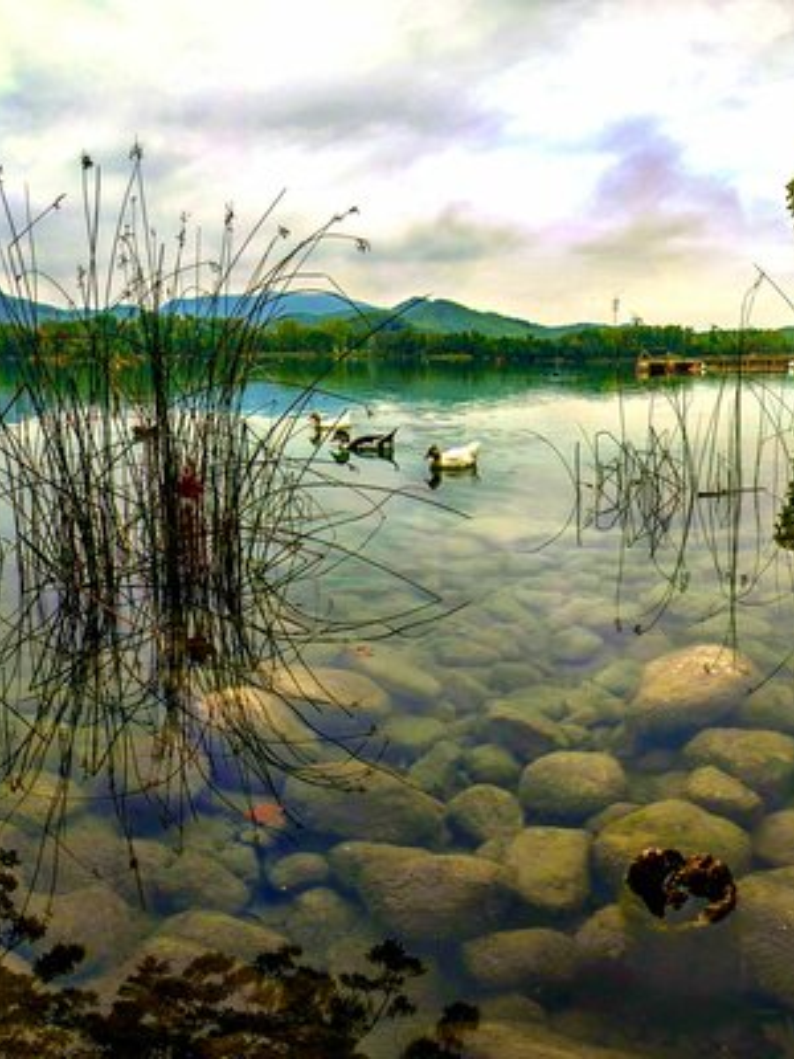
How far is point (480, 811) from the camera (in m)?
2.887
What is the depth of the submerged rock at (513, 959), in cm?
219.9
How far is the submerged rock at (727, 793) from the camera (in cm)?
296.9
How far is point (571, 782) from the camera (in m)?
3.045
